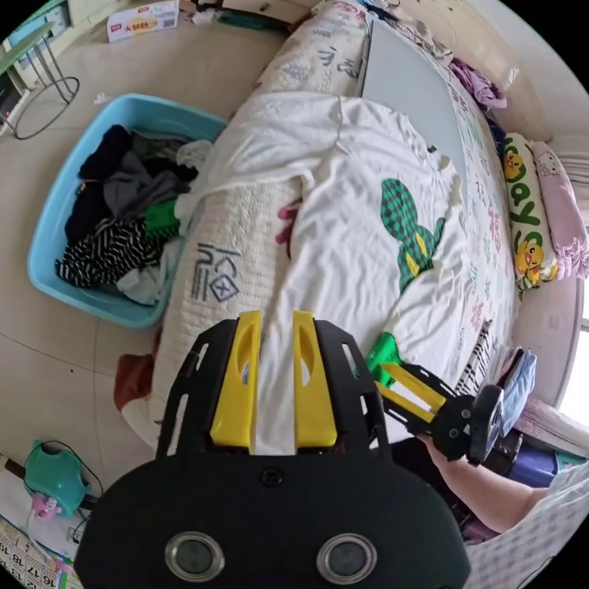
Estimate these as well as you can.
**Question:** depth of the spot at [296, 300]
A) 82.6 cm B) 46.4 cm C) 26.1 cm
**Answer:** C) 26.1 cm

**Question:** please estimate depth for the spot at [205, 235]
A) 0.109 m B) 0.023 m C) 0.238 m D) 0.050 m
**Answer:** C) 0.238 m

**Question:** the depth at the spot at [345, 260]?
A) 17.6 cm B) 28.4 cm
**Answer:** B) 28.4 cm

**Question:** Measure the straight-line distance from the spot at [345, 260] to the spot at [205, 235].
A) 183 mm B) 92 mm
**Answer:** A) 183 mm

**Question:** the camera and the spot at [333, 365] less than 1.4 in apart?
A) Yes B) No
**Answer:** B) No

